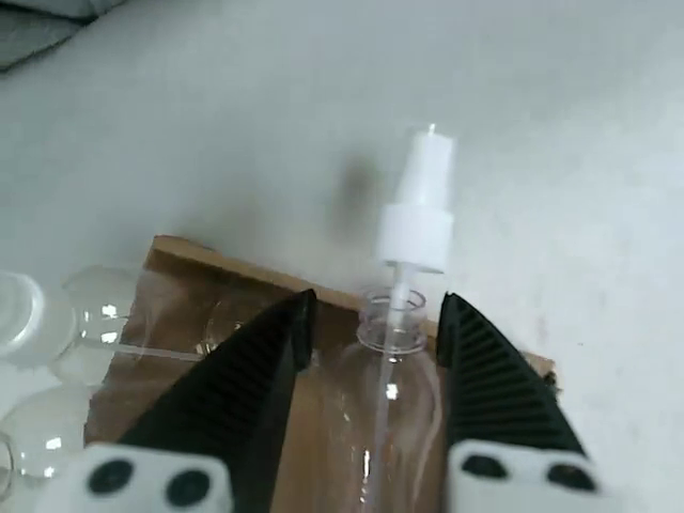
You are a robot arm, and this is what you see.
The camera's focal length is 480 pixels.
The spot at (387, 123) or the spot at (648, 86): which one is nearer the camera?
The closer one is the spot at (648, 86).
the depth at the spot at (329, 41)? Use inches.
Roughly 10.0 inches from the viewpoint.
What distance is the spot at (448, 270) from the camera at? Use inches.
Its depth is about 8.1 inches.
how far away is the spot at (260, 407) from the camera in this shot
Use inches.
Close to 3.8 inches.
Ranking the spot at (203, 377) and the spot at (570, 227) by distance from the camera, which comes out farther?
Probably the spot at (570, 227).
